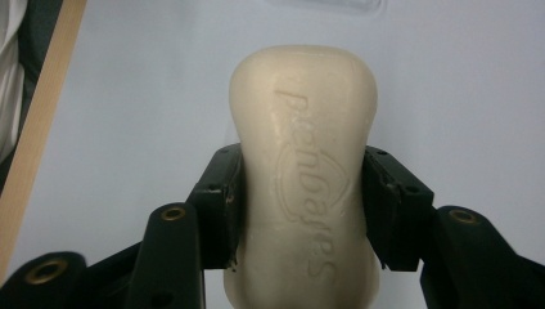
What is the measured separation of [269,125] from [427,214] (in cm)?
4.5

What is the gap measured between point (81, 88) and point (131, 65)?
46mm

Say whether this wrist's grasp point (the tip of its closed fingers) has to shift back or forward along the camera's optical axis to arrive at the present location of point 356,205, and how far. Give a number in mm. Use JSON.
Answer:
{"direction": "back", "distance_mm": 35}

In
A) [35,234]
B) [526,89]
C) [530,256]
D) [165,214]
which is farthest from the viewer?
[526,89]

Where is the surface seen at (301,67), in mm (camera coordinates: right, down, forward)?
(8, -23, 73)

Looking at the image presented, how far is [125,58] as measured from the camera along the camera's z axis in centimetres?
24.9

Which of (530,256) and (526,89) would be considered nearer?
(530,256)

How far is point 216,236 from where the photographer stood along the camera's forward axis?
6.8 cm

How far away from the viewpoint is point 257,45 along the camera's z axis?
0.881ft

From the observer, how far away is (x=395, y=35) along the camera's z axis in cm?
29.3

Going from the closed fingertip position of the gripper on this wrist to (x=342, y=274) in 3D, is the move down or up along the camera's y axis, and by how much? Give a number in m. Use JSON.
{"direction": "down", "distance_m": 0.024}

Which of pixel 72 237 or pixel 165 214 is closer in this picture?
pixel 165 214

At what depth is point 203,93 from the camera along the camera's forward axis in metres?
0.25

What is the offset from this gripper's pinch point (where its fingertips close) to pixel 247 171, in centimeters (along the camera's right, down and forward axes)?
(-1.6, -0.2, -3.5)

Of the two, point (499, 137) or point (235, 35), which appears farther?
point (499, 137)

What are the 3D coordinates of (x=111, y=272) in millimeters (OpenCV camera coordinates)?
(-35, 26, 61)

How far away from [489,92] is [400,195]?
1.034 feet

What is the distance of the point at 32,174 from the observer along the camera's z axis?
225 mm

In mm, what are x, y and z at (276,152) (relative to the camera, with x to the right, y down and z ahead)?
(1, 0, 71)

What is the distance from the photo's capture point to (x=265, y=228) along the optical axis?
70 mm

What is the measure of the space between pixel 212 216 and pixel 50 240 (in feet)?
0.74

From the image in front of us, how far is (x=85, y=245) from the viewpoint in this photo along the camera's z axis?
220 mm

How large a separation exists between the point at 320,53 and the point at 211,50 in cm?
21.0

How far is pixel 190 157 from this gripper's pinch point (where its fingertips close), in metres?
0.15

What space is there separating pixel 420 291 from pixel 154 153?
264mm

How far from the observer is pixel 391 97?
280mm

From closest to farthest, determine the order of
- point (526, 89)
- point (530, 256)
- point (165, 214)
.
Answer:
1. point (165, 214)
2. point (530, 256)
3. point (526, 89)
